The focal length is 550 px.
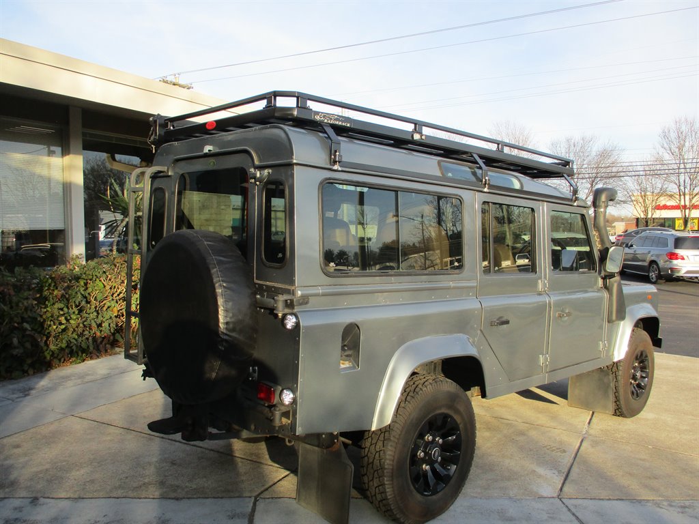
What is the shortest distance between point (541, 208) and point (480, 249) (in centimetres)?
96

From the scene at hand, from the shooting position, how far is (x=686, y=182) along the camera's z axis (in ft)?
111

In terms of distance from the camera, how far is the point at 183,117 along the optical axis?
12.8ft

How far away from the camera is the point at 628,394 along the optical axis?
5320 millimetres

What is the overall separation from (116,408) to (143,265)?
2.10 m

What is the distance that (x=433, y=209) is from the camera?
3627 millimetres

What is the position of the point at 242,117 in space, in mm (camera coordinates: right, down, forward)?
(-650, -883, 3332)

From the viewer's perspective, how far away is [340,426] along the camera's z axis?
292 cm

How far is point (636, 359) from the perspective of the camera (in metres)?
5.50

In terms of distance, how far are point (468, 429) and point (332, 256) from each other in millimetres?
1560

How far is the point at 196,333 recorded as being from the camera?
9.50 ft

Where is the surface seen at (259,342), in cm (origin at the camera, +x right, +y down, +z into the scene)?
(-49, 44, 297)

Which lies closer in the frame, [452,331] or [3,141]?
[452,331]

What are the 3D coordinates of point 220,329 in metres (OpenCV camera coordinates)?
(-0.66, 0.34, 2.78)

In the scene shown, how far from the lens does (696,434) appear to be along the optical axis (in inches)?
198

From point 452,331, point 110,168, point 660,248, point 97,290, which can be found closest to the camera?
point 452,331

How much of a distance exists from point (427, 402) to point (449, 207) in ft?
4.29

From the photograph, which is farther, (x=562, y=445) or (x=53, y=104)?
(x=53, y=104)

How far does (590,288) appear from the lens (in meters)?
4.90

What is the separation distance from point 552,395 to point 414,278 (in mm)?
3650

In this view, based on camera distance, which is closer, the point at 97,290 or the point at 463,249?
the point at 463,249

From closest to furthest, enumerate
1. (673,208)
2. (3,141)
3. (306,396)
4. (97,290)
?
(306,396)
(97,290)
(3,141)
(673,208)

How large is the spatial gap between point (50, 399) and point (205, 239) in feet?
12.2
